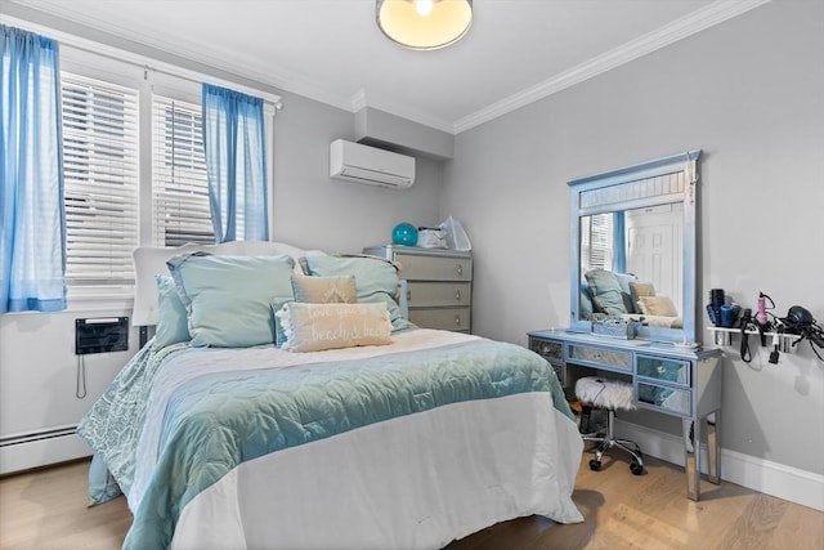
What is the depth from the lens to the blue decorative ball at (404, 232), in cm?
361.5
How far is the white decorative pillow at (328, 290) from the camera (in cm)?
220.1
